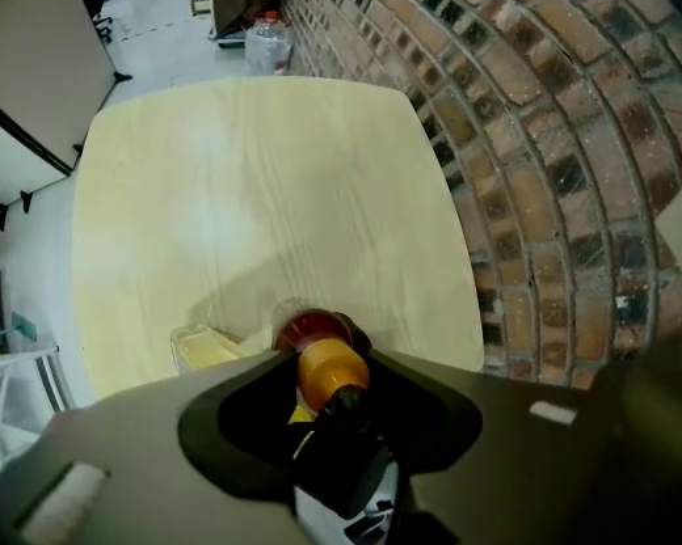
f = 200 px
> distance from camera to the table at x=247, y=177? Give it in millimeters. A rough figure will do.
214mm.
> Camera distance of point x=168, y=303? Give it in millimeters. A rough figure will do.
174mm.
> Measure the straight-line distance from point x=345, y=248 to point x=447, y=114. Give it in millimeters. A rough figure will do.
322mm.
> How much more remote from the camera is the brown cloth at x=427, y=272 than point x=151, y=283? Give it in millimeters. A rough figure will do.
Can't see any brown cloth.
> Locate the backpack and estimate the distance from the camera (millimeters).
Not visible.
